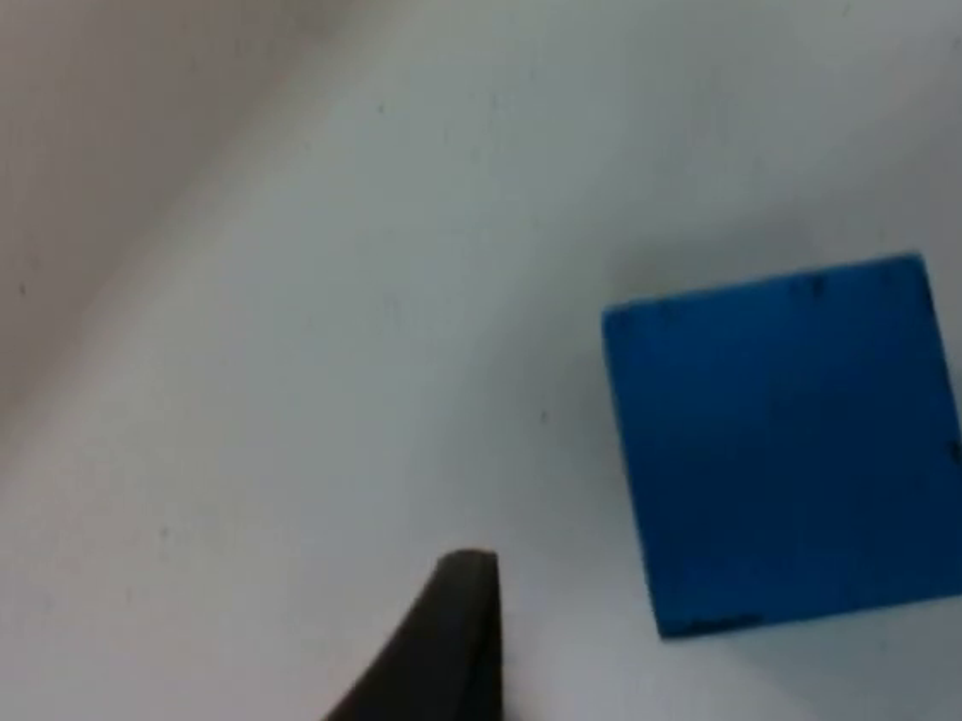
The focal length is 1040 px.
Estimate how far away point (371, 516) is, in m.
0.212
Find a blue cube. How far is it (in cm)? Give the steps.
Position in the image: (793, 438)
Edge pixels: (765, 280), (824, 615)
Size in the image = sqrt((824 - 765)^2 + (615 - 280)^2) = 340 px
Real size ≈ 5.1 cm
Depth = focal length * real size / size in the image = 1040 * 5.1 / 340 = 15.6 cm
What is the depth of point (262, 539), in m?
0.213
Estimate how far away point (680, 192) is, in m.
0.217
